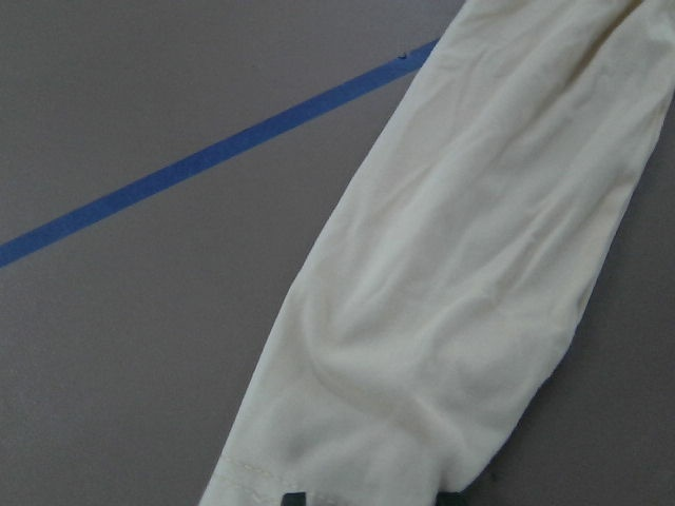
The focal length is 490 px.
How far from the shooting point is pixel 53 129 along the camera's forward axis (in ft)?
0.732

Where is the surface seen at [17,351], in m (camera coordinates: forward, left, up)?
(0.190, 0.125, -0.037)

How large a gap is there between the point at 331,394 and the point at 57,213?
140mm

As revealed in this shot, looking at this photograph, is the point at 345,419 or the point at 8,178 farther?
the point at 8,178

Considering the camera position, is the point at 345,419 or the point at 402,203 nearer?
the point at 345,419

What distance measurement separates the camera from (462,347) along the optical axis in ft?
0.562

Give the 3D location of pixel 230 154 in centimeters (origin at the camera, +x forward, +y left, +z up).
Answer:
(21.2, 4.6, 4.4)

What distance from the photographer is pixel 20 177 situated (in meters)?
0.216

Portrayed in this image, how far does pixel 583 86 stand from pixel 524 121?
3.0cm

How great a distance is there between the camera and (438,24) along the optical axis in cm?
22.6

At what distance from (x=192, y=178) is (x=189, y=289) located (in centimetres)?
4.9

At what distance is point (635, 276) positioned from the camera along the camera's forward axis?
0.593 ft

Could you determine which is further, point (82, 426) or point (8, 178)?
point (8, 178)

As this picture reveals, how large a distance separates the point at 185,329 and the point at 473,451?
0.368ft

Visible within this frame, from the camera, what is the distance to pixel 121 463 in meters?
0.174

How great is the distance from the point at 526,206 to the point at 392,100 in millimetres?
74

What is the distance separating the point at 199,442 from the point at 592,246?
0.523ft

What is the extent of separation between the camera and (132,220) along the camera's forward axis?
8.06 inches

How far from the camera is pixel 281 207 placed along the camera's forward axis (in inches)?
7.94

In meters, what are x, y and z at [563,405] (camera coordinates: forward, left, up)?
(0.169, -0.078, -0.051)

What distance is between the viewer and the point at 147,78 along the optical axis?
228mm

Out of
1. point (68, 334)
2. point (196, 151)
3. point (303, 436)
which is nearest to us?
point (303, 436)

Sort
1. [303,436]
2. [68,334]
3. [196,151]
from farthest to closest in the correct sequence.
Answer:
[196,151] > [68,334] > [303,436]
